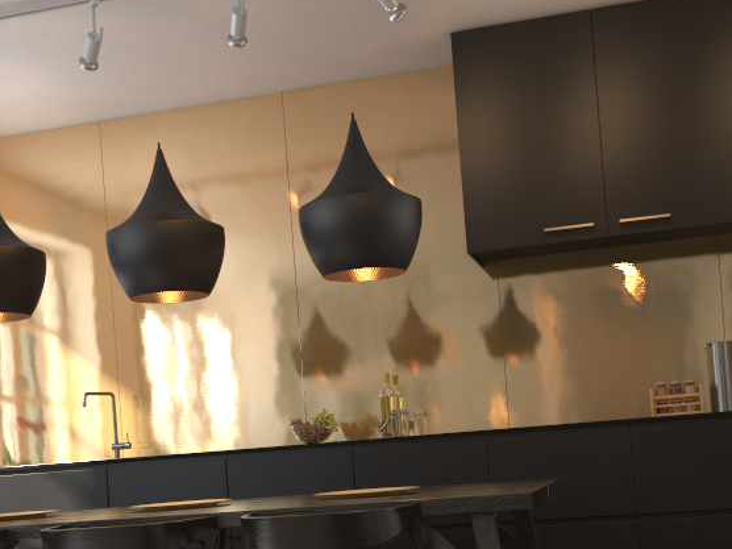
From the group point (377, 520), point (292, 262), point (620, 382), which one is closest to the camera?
point (377, 520)

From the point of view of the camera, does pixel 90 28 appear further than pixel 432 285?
No

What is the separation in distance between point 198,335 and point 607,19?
8.60 ft

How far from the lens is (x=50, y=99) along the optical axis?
624 cm

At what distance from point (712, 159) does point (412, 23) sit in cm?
150

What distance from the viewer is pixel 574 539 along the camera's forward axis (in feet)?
16.6

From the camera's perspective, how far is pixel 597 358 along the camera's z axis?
19.2 ft

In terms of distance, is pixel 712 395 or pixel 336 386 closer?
pixel 712 395

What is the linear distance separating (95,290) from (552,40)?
9.17 feet

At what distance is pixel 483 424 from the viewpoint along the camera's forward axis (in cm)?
593

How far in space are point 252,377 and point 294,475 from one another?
3.20 ft

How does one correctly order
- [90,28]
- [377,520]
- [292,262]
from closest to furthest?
[377,520]
[90,28]
[292,262]

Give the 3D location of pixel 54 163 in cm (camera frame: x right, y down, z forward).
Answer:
(-176, -62, 670)

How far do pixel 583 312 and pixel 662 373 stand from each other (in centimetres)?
49

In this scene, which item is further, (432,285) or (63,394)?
(63,394)

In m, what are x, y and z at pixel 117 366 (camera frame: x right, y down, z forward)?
(-1.38, 0.51, 6.45)

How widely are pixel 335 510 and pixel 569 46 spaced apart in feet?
10.1

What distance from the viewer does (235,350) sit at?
20.7 ft

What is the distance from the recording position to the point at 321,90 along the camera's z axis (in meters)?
6.38

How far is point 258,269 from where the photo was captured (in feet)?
20.8

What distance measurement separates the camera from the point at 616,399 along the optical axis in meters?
5.80

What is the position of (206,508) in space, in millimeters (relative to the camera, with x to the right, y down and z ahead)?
(-516, 751, 3682)

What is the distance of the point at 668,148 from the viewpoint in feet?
17.8
